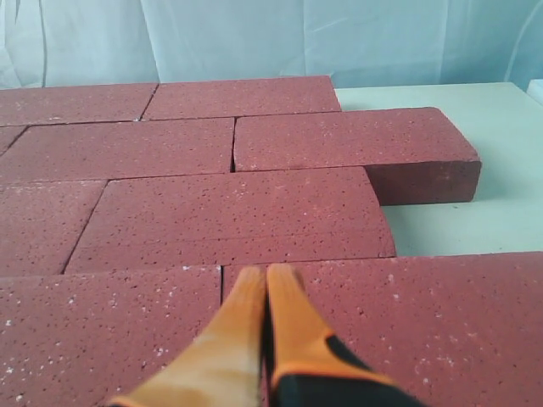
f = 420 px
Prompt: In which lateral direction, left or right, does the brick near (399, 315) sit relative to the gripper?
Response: Right

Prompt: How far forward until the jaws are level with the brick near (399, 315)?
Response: 110 mm

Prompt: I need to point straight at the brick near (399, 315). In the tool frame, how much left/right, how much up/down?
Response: Right 80 mm, down 91 mm

